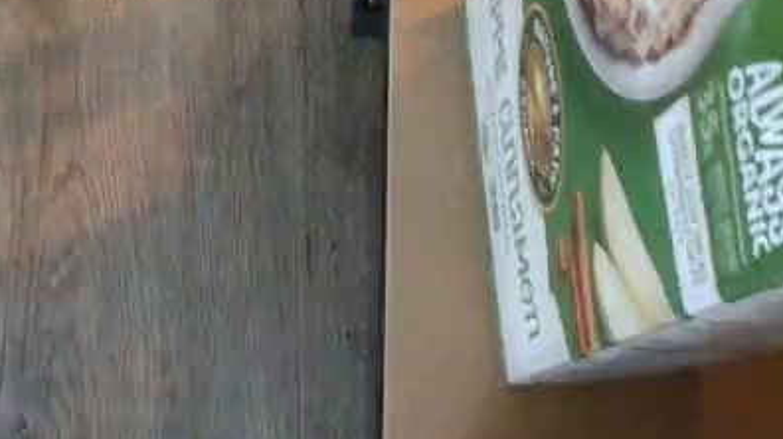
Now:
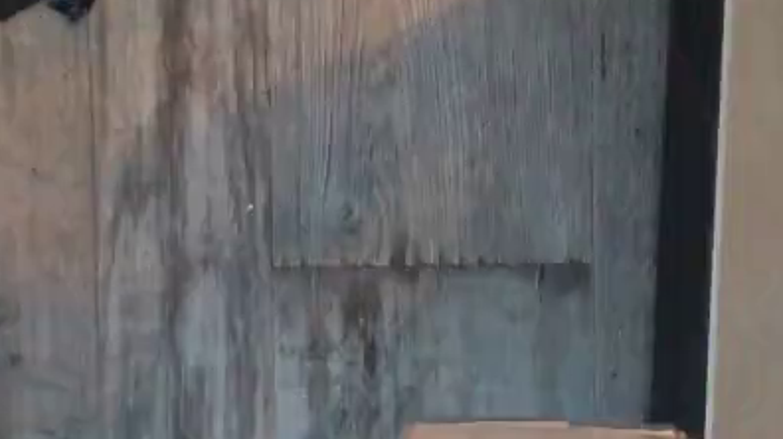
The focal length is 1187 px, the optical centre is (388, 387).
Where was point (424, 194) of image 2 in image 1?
[109, 404]
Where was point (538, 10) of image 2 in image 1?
[238, 209]
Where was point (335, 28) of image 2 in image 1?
[12, 227]
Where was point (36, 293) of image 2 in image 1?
out of view
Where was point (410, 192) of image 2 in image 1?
[93, 402]
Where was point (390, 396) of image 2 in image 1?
out of view
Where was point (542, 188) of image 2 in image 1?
[244, 397]
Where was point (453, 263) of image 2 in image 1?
out of view
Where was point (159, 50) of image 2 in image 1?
out of view
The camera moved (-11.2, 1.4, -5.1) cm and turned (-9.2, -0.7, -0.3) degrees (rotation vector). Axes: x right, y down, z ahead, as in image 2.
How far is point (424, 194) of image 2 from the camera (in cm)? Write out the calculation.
Match in image 1: (109, 404)
Lens distortion: small
Without the rotation = (109, 404) rotated by (9.2, 0.7, 0.3) degrees = (122, 211)
Disparity in x = 122 - 424 = -302 px
Pixels from centre = 122 - 388 = -266 px
Depth = (focal length × move right - pixels from centre × move ahead) / disparity = (1187 × (-11.2) - (-266) × (-5.1)) / (-302) = (-13294.4 - 1356.6) / (-302) = -14651 / (-302) = 48.5 cm
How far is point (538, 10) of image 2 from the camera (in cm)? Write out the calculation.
Match in image 1: (238, 209)
Lens distortion: small
Without the rotation = (238, 209) rotated by (9.2, 0.7, 0.3) degrees = (249, 7)
Disparity in x = 249 - 538 = -289 px
Pixels from centre = 249 - 388 = -139 px
Depth = (focal length × move right - pixels from centre × move ahead) / disparity = (1187 × (-11.2) - (-139) × (-5.1)) / (-289) = (-13294.4 - 708.9) / (-289) = -14003.3 / (-289) = 48.5 cm
